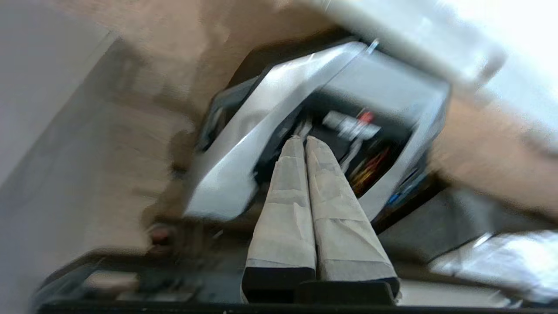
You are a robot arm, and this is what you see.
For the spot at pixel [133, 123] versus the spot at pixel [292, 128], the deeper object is the spot at pixel [133, 123].
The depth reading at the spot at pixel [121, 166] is 95.9 cm.
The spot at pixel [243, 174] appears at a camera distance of 67.0 cm.
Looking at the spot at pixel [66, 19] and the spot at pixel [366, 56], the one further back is the spot at pixel [66, 19].
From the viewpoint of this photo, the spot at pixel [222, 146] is 62.3 cm away.
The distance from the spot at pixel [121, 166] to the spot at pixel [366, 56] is 85.3 cm.
